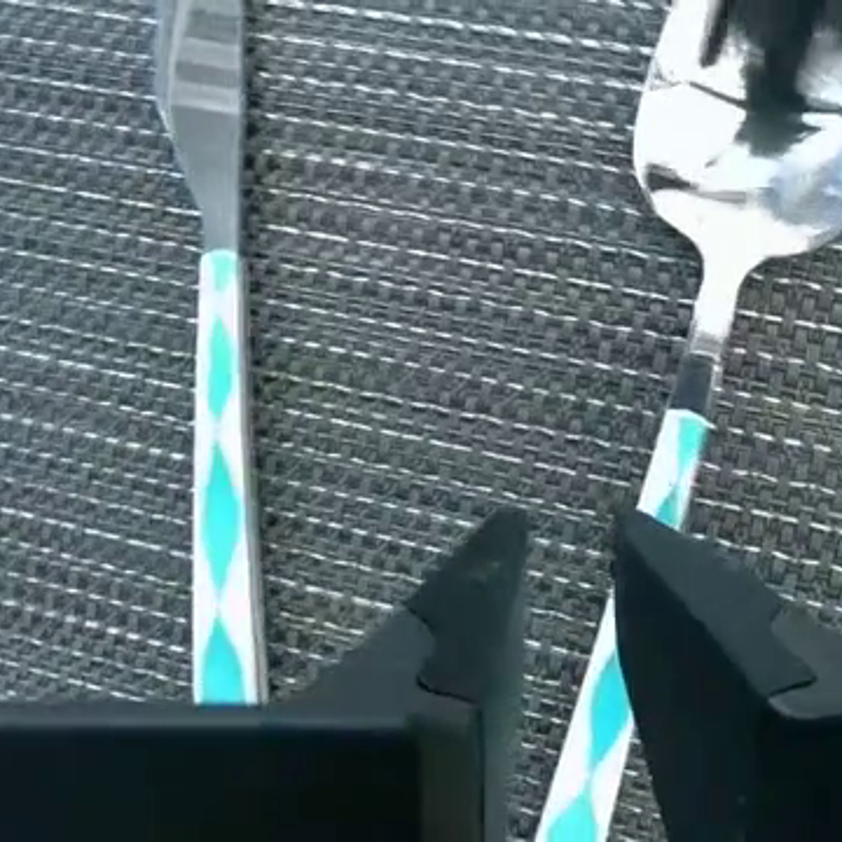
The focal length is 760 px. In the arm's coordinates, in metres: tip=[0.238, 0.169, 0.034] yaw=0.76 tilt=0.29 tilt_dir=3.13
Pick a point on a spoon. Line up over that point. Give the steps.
Spoon: pixel (768, 141)
Going straight down, the gripper lands at: (614, 478)
Offset right in the image ~ 0.026 m
Offset up in the image ~ 0.064 m
Image right, in the arm's axes = (cos(yaw), sin(yaw)) = (cos(0.76), sin(0.76)) = (0.725, 0.689)
Image up, in the arm's axes = (-sin(yaw), cos(yaw)) = (-0.689, 0.725)
Move = offset right * image right + offset up * image up = 0.026 * (0.725, 0.689) + 0.064 * (-0.689, 0.725) = (-0.025, 0.064) m
Target = tip + move = (0.238, 0.169) + (-0.025, 0.064) = (0.213, 0.233) m
Distance to move = sqrt((-0.025)**2 + 0.064**2) = 0.069 m
Lined up already (within 0.02 m)? 0.069 >= 0.02, so no
